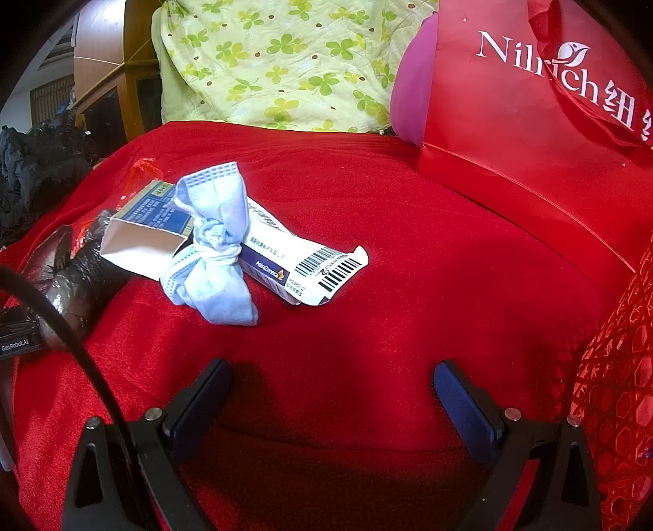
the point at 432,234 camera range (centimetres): 18
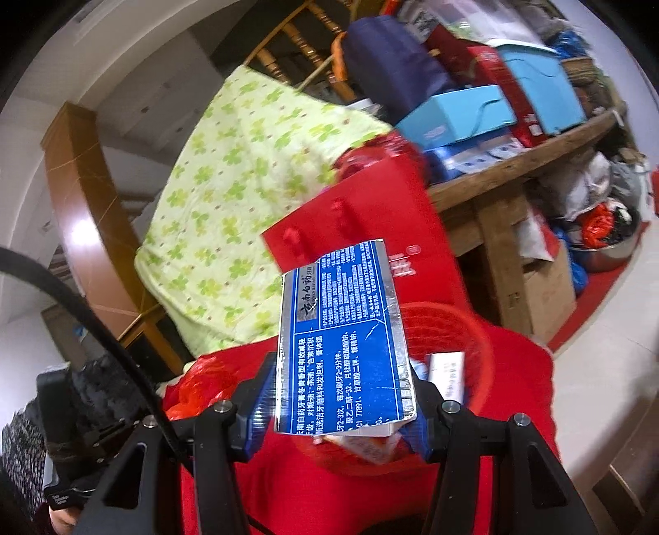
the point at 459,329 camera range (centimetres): 28
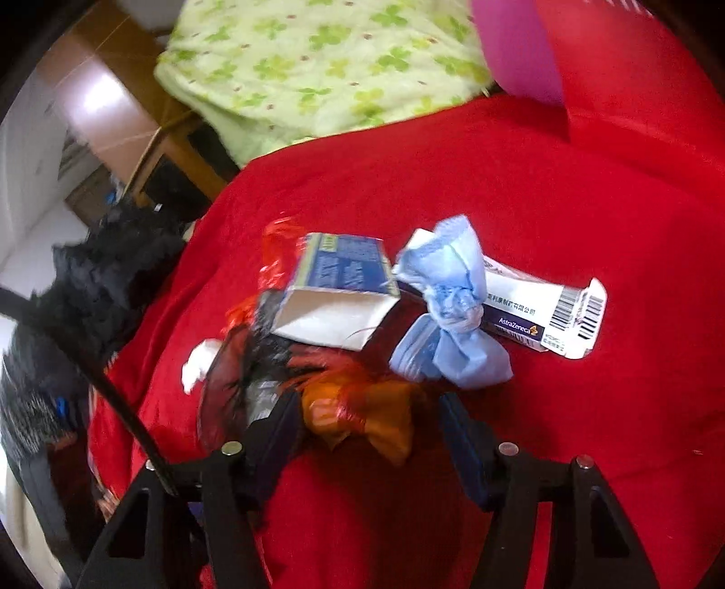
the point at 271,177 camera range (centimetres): 52
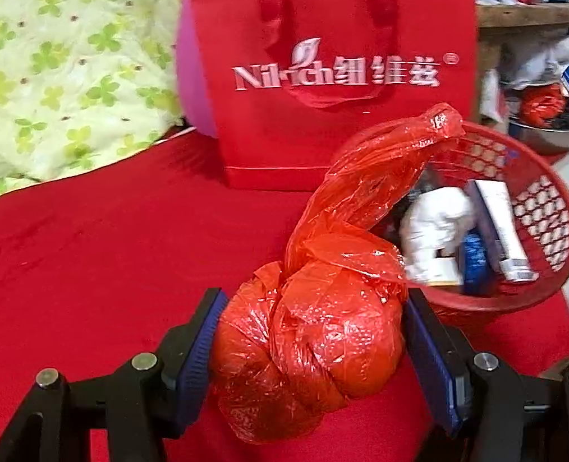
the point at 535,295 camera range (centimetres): 19
